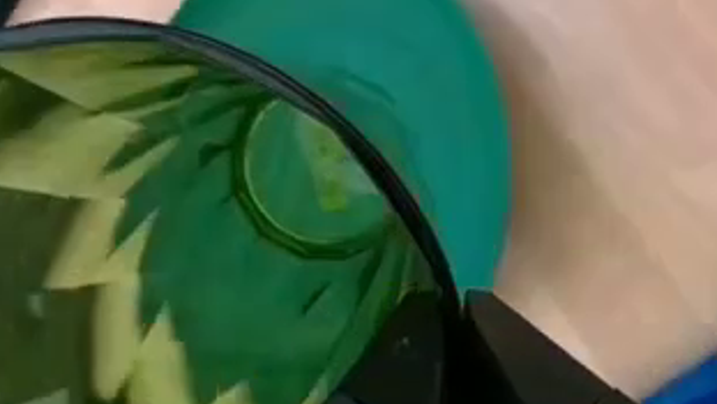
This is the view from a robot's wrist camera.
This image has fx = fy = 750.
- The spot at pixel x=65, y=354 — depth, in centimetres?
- roughly 14.5cm
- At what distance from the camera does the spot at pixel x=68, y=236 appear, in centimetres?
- roughly 14.7cm
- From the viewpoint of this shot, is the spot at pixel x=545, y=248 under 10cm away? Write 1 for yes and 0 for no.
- 0
